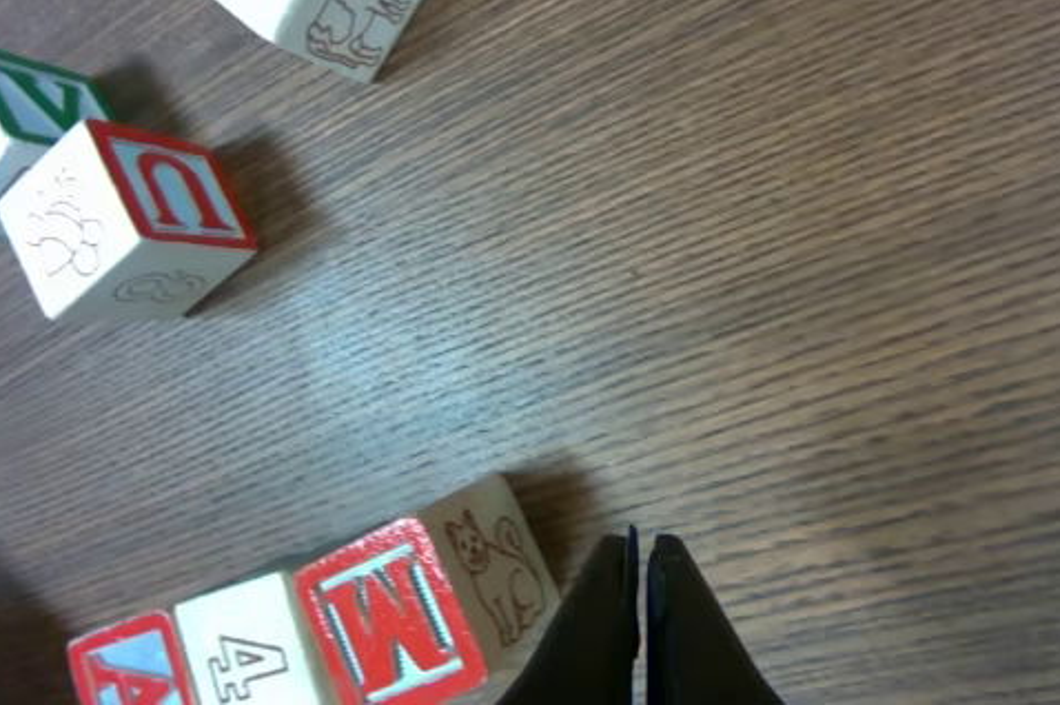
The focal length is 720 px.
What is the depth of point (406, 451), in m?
0.154
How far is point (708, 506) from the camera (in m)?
0.135
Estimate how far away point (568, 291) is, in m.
0.143
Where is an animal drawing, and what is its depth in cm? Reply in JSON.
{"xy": [497, 564], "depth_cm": 13.1}
